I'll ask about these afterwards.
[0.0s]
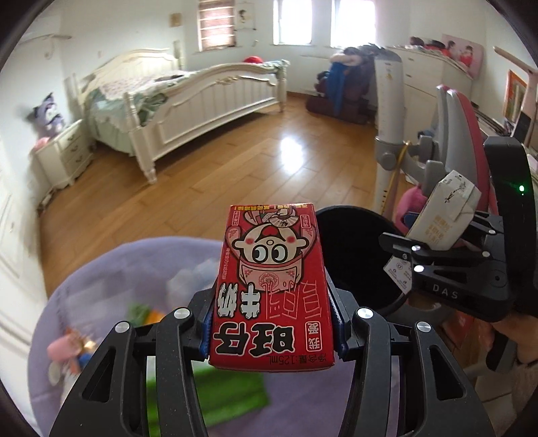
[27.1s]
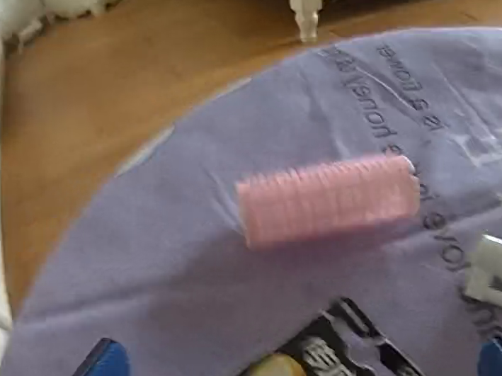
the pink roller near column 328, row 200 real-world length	7.1 cm
